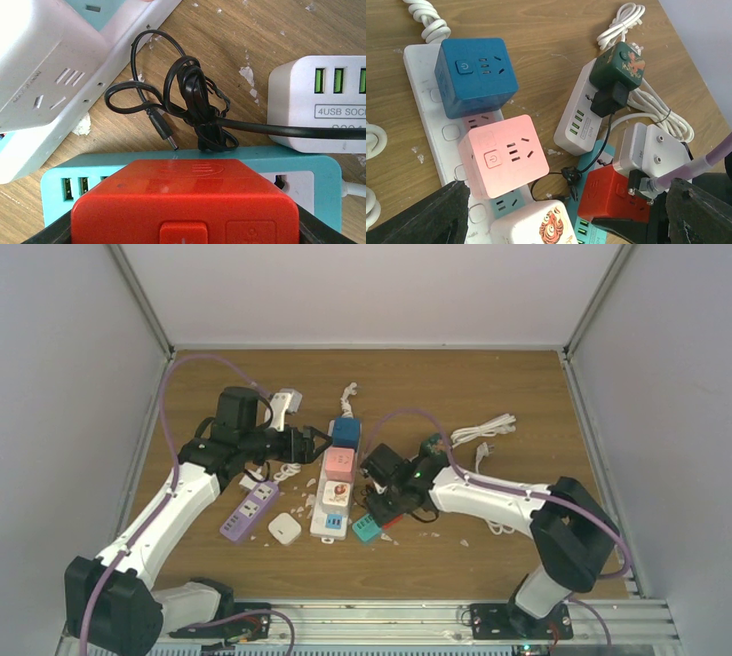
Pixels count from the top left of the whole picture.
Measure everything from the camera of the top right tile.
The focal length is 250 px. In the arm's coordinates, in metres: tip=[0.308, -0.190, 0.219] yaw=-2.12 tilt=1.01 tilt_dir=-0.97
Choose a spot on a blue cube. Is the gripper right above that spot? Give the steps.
Blue cube: at (477, 76)
Spot straight below the gripper: (460, 212)
Gap right in the picture ≈ -0.021 m, ignoring height (the point only appears right of the landing spot because of the viewpoint)
Gap up in the picture ≈ 0.110 m
Picture right, in the arm's axes = (cos(yaw), sin(yaw)) = (cos(-2.12), sin(-2.12)) = (-0.522, -0.853)
Picture up, in the arm's axes = (-sin(yaw), cos(yaw)) = (0.853, -0.522)
Move = gap right × picture right + gap up × picture up = -0.021 × (-0.522, -0.853) + 0.110 × (0.853, -0.522) = (0.105, -0.040) m
New position = tip + move = (0.308, -0.190) + (0.105, -0.040) = (0.413, -0.230) m
Length of the move = √(0.105² + (-0.040)²) = 0.112 m
Lined up (within 0.02 m)? 0.112 ≥ 0.02, so no
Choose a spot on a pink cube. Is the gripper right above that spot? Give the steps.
Pink cube: at (500, 154)
Spot straight below the gripper: (460, 212)
Gap right in the picture ≈ 0.008 m
Gap up in the picture ≈ 0.042 m
Picture right, in the arm's axes = (cos(yaw), sin(yaw)) = (cos(-2.12), sin(-2.12)) = (-0.522, -0.853)
Picture up, in the arm's axes = (-sin(yaw), cos(yaw)) = (0.853, -0.522)
Move = gap right × picture right + gap up × picture up = 0.008 × (-0.522, -0.853) + 0.042 × (0.853, -0.522) = (0.032, -0.029) m
New position = tip + move = (0.308, -0.190) + (0.032, -0.029) = (0.340, -0.219) m
Length of the move = √(0.032² + (-0.029)²) = 0.043 m
Lined up (within 0.02 m)? 0.043 ≥ 0.02, so no
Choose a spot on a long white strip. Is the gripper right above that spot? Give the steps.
Long white strip: at (422, 98)
Spot straight below the gripper: (460, 212)
Gap right in the picture ≈ -0.059 m
Gap up in the picture ≈ 0.104 m
Picture right, in the arm's axes = (cos(yaw), sin(yaw)) = (cos(-2.12), sin(-2.12)) = (-0.522, -0.853)
Picture up, in the arm's axes = (-sin(yaw), cos(yaw)) = (0.853, -0.522)
Move = gap right × picture right + gap up × picture up = -0.059 × (-0.522, -0.853) + 0.104 × (0.853, -0.522) = (0.120, -0.004) m
New position = tip + move = (0.308, -0.190) + (0.120, -0.004) = (0.428, -0.194) m
Length of the move = √(0.120² + (-0.004)²) = 0.120 m
Lined up (within 0.02 m)? 0.120 ≥ 0.02, so no
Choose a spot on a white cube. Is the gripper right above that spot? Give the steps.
White cube: at (541, 230)
Spot straight below the gripper: (460, 212)
Gap right in the picture ≈ 0.049 m
Gap up in the picture ≈ -0.016 m
Picture right, in the arm's axes = (cos(yaw), sin(yaw)) = (cos(-2.12), sin(-2.12)) = (-0.522, -0.853)
Picture up, in the arm's axes = (-sin(yaw), cos(yaw)) = (0.853, -0.522)
Move = gap right × picture right + gap up × picture up = 0.049 × (-0.522, -0.853) + (-0.016) × (0.853, -0.522) = (-0.039, -0.033) m
New position = tip + move = (0.308, -0.190) + (-0.039, -0.033) = (0.269, -0.223) m
Length of the move = √((-0.039)² + (-0.033)²) = 0.051 m
Lined up (within 0.02 m)? 0.051 ≥ 0.02, so no
